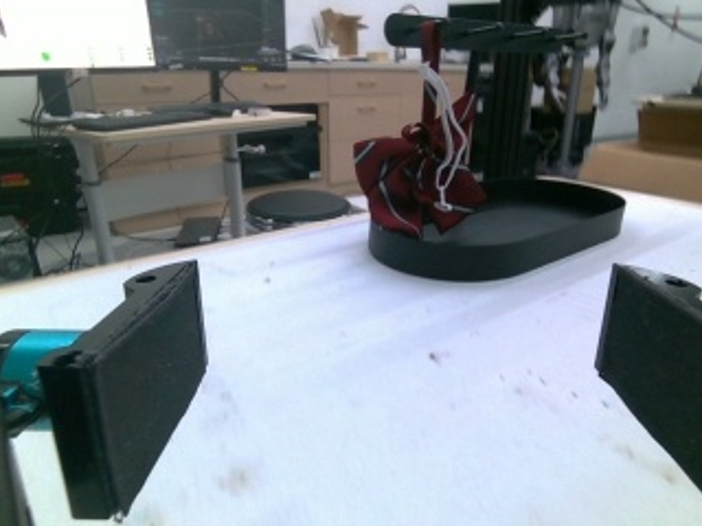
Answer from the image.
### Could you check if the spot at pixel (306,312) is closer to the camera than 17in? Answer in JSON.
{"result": true}

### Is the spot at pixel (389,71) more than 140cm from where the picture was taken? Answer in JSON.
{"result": true}

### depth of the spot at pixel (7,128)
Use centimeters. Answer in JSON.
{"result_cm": 253.1}

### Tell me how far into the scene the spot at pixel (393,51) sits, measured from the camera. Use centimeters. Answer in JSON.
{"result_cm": 327.2}

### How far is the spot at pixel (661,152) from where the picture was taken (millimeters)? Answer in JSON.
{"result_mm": 1860}

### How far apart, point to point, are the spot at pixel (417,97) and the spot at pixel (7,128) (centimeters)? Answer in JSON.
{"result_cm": 248.4}

